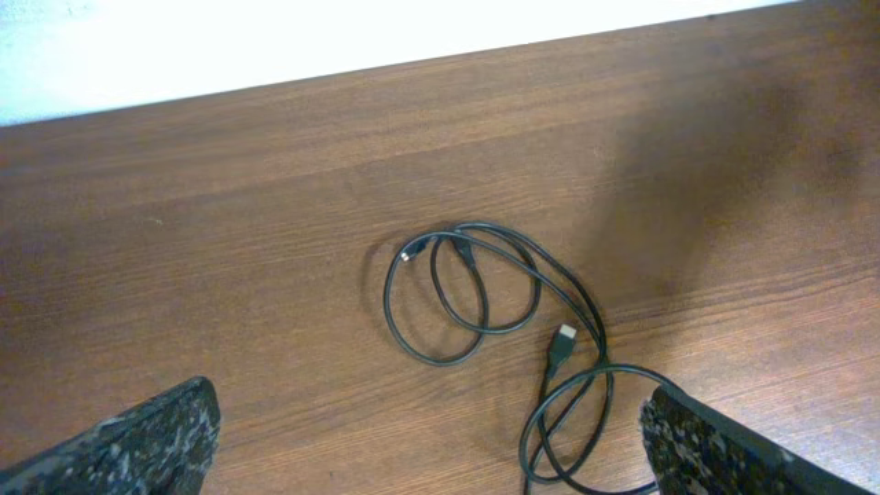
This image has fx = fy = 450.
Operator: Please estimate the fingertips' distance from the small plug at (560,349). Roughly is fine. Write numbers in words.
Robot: Fourteen inches.
